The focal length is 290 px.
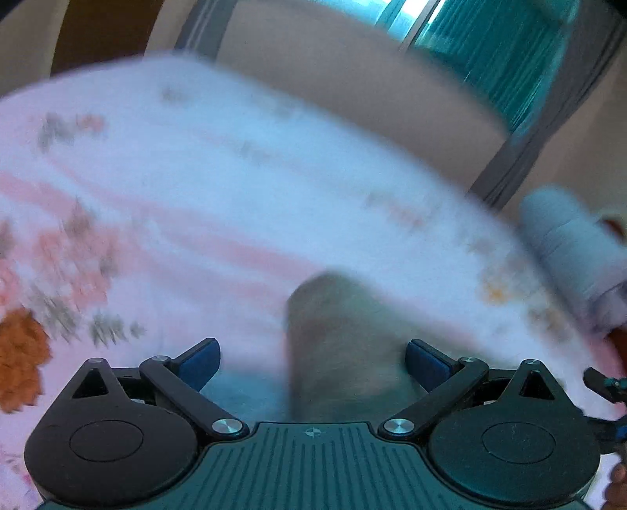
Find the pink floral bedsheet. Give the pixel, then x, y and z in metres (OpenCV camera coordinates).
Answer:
(196, 220), at (-0.090, -0.041, 0.209)

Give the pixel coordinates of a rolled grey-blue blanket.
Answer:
(568, 251)

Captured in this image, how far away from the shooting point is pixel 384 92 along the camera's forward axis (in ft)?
3.820

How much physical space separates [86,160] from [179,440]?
268 mm

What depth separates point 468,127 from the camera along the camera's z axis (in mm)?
1237

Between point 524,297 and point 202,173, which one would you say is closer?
point 202,173

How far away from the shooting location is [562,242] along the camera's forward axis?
0.706 metres

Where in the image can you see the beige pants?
[345,345]

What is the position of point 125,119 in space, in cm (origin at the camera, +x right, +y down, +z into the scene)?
(-23.8, -19.5, 27.5)

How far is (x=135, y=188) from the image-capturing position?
202mm

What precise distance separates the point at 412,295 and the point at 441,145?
1.361 meters

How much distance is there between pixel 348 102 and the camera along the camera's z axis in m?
1.203

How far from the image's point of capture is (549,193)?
33.32 inches

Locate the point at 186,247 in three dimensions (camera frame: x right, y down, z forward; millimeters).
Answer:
(-87, -18, 186)

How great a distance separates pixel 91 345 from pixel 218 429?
101mm

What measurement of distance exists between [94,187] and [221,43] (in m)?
1.328

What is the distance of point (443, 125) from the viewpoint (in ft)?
4.081

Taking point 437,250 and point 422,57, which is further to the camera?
point 422,57

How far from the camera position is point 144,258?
0.533 feet

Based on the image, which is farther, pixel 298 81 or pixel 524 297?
pixel 298 81
